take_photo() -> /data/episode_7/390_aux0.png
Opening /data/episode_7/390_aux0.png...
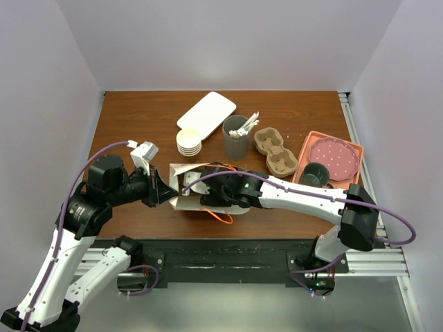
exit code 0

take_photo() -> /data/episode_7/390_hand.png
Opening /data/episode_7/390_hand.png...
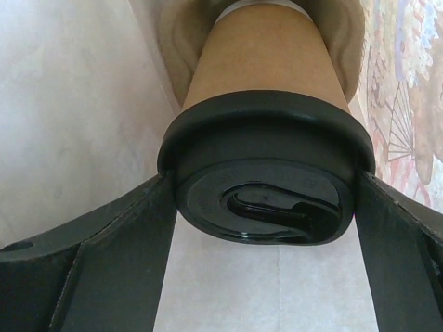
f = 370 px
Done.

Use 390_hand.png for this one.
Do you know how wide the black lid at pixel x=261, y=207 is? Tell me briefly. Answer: Just about 3.2 inches.
